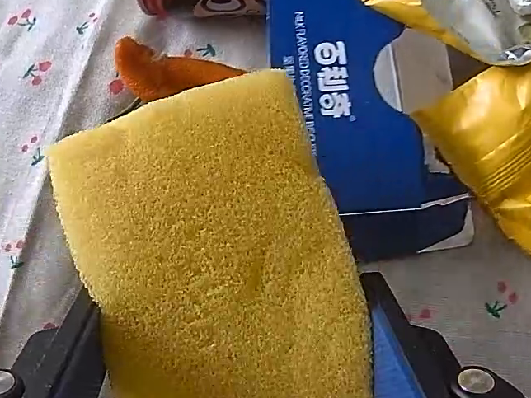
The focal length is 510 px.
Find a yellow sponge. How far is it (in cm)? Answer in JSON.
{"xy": [199, 217], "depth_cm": 10.7}
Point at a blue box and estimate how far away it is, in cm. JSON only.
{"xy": [400, 202], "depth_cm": 15.7}
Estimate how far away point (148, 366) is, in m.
0.10
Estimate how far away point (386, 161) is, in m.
0.16
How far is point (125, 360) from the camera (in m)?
0.10
